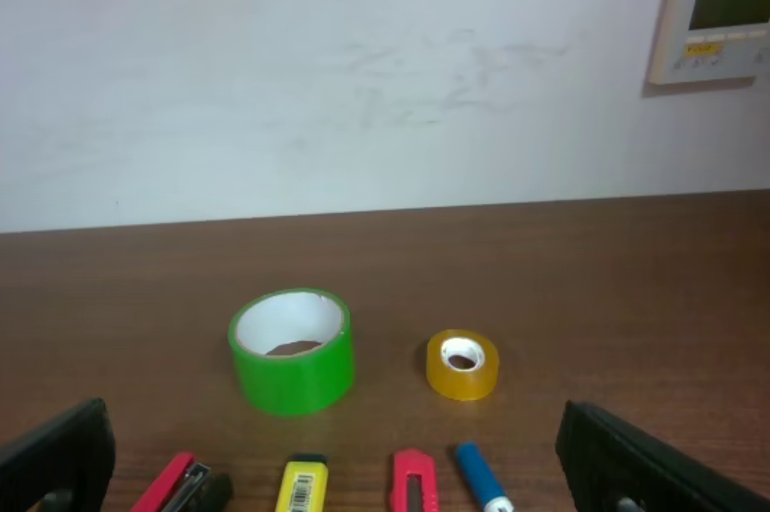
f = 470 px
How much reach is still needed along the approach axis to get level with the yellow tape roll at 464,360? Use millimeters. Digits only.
220

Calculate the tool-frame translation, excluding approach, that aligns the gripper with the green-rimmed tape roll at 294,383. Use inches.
1.3 left and 5.5 down

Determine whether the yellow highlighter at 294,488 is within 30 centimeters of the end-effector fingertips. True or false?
true

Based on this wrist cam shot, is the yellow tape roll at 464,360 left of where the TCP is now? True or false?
false

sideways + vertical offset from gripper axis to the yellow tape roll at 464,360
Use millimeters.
94 right and 153 down

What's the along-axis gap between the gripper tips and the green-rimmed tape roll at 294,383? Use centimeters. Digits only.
17.7

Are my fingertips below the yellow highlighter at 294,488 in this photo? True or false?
false

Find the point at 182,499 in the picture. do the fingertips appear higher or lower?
higher

